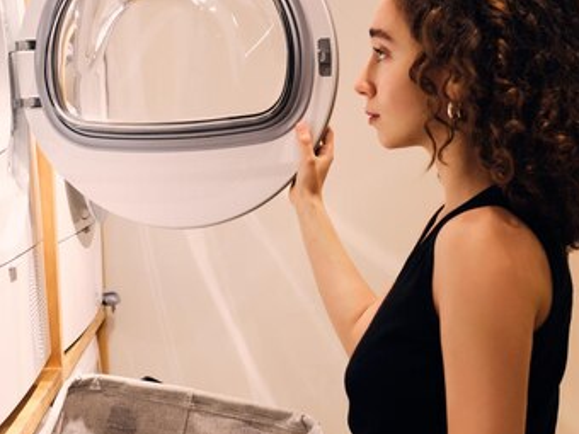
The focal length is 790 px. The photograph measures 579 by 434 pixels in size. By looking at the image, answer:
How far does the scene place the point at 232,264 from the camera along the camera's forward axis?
2.24m

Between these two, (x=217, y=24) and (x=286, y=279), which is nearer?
(x=217, y=24)

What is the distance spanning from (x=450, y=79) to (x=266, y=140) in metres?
0.46

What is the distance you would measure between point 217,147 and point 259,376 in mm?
1067

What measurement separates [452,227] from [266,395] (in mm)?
1483

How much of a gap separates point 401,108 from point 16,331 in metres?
0.72

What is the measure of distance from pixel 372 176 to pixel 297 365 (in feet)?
1.90

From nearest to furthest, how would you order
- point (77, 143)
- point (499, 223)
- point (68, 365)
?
point (499, 223) → point (77, 143) → point (68, 365)

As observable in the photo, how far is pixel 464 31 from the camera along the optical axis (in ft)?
3.00

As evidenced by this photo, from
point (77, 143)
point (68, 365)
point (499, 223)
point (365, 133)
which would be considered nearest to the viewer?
point (499, 223)

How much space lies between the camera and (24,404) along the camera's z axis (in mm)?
1403

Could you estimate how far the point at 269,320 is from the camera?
7.38ft

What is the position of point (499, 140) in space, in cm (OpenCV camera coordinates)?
(24, -9, 90)

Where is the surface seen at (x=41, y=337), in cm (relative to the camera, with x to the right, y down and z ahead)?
(-47, 23, 146)

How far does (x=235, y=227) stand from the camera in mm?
2227

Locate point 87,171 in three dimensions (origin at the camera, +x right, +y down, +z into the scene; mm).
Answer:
(-342, -77, 1341)

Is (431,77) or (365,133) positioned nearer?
(431,77)

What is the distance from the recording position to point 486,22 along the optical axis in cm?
92

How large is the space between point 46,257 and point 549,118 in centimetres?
100

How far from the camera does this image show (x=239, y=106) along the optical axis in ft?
5.18

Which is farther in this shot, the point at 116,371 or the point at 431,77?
the point at 116,371

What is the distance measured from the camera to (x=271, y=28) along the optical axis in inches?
55.9

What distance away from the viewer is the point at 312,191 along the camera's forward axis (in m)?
1.33
